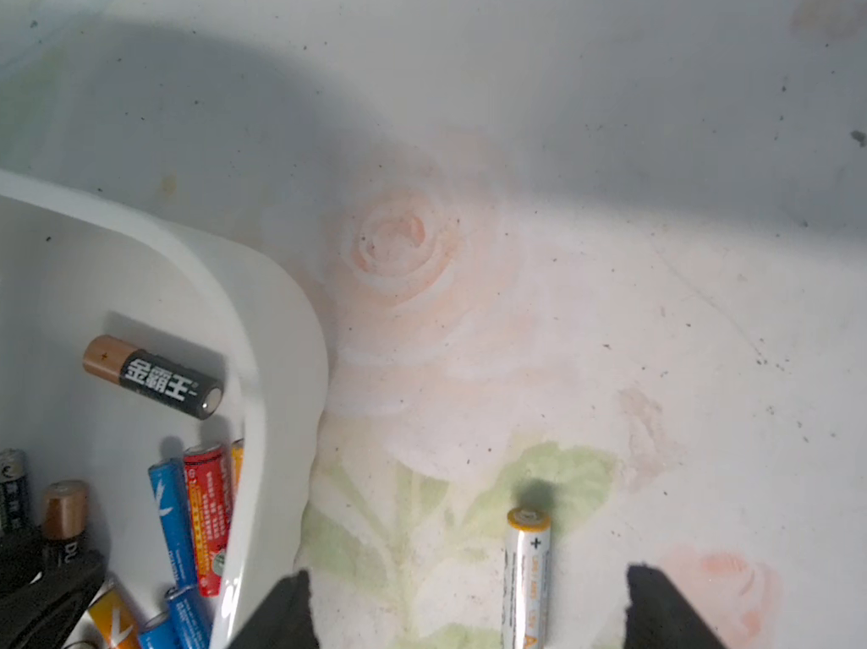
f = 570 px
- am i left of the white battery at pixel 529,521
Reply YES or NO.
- YES
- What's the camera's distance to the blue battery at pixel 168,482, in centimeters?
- It's 20.9 cm away.
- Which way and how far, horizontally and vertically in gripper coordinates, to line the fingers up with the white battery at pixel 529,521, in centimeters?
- You'd move 2.4 cm to the right and 6.3 cm down.
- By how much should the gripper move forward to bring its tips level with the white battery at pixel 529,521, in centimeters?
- 6.8 cm from the fingertips.
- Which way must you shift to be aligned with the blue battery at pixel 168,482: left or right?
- Looks like left.
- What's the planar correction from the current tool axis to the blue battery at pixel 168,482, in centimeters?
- To line the gripper up with the blue battery at pixel 168,482 in its own frame, it should move 10.5 cm to the left and 7.2 cm down.
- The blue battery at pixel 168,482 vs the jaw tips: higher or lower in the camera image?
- In the camera image, the blue battery at pixel 168,482 appears higher than the jaw tips.
